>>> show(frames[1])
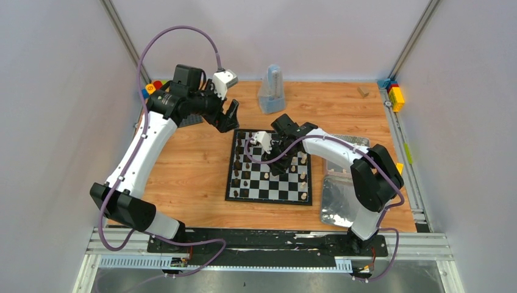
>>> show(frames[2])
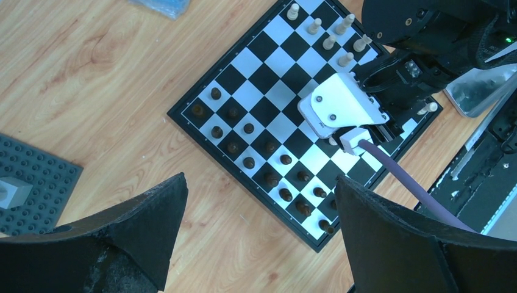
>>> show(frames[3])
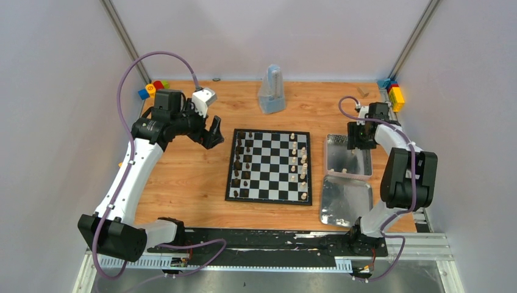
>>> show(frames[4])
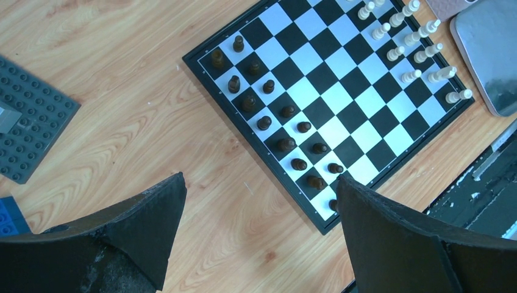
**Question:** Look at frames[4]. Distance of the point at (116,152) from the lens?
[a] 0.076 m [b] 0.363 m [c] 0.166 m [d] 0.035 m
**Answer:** [b] 0.363 m

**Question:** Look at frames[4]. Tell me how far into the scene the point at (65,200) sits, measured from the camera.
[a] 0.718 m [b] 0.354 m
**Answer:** [b] 0.354 m

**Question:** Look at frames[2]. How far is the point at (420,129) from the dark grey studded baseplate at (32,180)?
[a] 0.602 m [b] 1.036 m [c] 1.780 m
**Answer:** [a] 0.602 m

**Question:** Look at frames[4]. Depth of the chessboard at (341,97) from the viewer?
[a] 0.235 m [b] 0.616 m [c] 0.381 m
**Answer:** [c] 0.381 m

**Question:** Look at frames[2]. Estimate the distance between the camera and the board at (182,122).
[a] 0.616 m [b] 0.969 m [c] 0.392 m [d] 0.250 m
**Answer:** [c] 0.392 m

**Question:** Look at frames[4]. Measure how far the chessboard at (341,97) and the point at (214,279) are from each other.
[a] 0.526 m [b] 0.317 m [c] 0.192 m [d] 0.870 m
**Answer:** [b] 0.317 m

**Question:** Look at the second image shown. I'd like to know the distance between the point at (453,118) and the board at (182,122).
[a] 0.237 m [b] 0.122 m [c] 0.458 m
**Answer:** [c] 0.458 m

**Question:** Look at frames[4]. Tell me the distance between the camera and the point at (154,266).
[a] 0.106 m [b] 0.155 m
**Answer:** [a] 0.106 m

